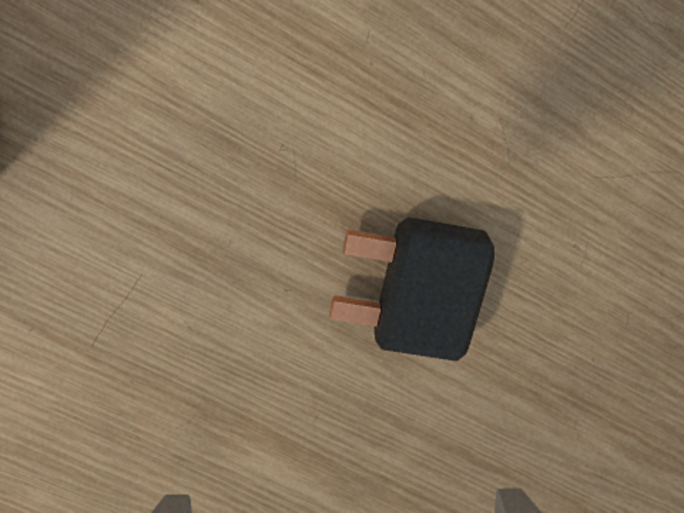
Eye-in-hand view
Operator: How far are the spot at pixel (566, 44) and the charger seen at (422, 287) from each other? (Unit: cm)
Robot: roughly 7.9 cm
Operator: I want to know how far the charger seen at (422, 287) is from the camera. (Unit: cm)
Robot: 21.8 cm or so.
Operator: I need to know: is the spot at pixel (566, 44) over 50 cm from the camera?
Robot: no
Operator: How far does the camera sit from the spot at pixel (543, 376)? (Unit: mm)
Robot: Somewhere near 253 mm.
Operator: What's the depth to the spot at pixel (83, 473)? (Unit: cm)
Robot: Around 26.5 cm.
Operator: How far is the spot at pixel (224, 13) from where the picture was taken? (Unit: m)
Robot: The depth is 0.205 m.
